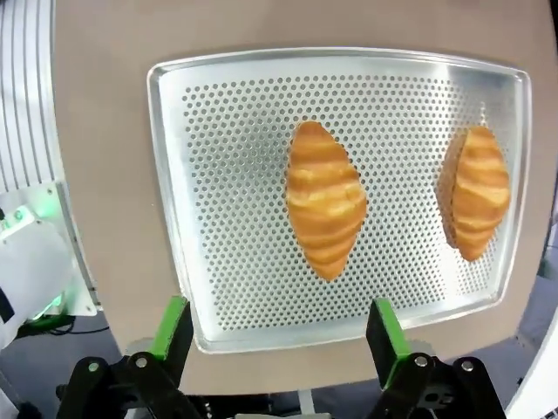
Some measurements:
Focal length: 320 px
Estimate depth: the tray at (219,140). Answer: 27.3 cm
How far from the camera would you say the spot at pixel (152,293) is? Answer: 32.1 cm
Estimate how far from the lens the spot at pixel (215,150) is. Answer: 27.6 cm
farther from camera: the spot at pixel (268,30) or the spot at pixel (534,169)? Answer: the spot at pixel (534,169)
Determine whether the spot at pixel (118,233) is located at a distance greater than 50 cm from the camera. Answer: no
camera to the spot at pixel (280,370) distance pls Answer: 37.1 cm
